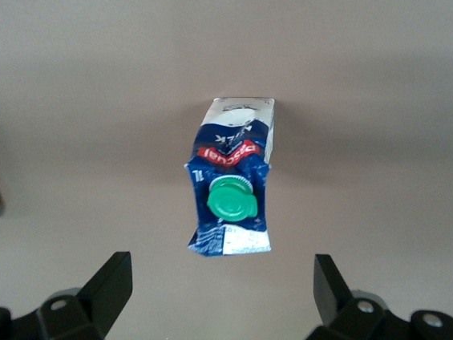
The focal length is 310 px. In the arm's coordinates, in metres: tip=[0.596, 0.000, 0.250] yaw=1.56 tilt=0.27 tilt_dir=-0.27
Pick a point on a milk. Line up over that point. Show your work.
Milk: at (233, 188)
Where the gripper would land: (235, 208)
Gap right in the picture ≈ 0.000 m
Gap up in the picture ≈ 0.016 m
Picture right, in the arm's axes = (cos(yaw), sin(yaw)) = (cos(1.56), sin(1.56)) = (0.011, 1.000)
Picture up, in the arm's axes = (-sin(yaw), cos(yaw)) = (-1.000, 0.011)
Move = gap right × picture right + gap up × picture up = 0.000 × (0.011, 1.000) + 0.016 × (-1.000, 0.011) = (-0.016, 0.000) m
Target = tip + move = (0.596, 0.000) + (-0.016, 0.000) = (0.580, 0.000) m
Distance to move = √((-0.016)² + 0.000²) = 0.016 m
Already lined up (within 0.02 m)? 0.016 < 0.02, so yes
